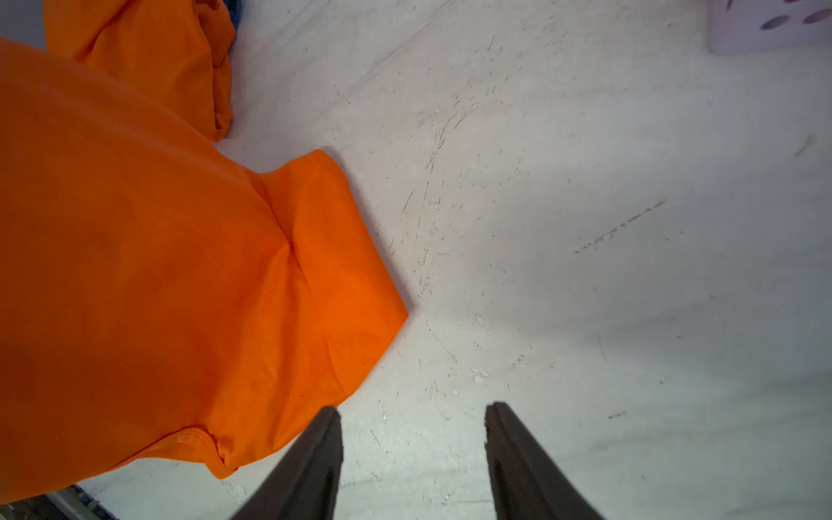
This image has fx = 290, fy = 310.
Does the cloth located at (203, 311) appear on the right-hand side relative to the gripper? Answer: No
How far forward must the end effector still travel before its fingertips come level with the cloth located at (203, 311)? Answer: Roughly 90 mm
